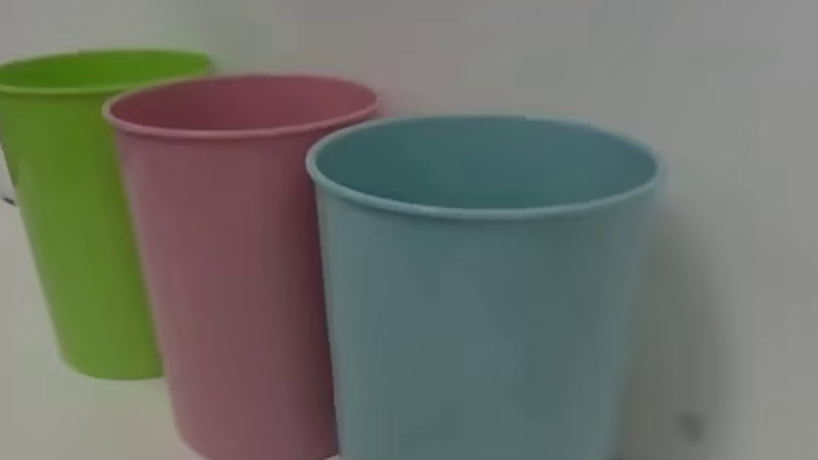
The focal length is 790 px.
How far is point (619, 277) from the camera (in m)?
0.335
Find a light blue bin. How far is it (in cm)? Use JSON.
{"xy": [479, 383], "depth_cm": 34.4}
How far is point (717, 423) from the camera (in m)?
0.467
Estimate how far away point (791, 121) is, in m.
0.379
